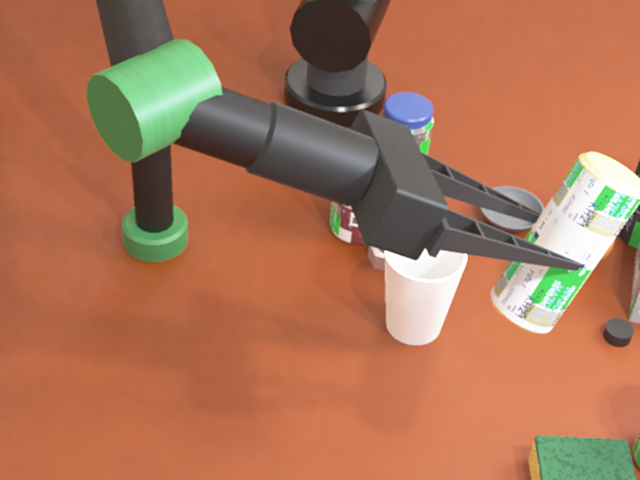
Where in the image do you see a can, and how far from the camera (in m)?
[569, 235], 0.776 m

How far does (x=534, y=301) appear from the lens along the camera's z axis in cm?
80.0

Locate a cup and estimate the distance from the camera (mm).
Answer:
(420, 298), 1154 mm

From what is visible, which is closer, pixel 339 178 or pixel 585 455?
pixel 339 178

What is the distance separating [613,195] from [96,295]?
0.673 meters

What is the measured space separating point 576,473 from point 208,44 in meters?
0.873

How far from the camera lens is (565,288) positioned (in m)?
0.795

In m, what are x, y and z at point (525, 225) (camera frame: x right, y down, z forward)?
(0.256, -0.018, 1.369)

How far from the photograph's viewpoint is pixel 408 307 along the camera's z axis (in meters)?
1.171

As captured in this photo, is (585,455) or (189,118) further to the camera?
(585,455)

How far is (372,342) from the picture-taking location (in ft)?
3.996

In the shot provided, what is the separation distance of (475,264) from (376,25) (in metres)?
0.343

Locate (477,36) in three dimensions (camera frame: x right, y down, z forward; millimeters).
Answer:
(242, -313, 1690)

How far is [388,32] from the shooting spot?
168.3 cm

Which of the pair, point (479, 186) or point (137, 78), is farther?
point (479, 186)

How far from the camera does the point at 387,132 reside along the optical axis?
0.763 m

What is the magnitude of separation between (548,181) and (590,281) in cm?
18.5

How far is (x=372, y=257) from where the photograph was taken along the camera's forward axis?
1302 mm

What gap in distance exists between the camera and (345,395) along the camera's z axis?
3.809 feet
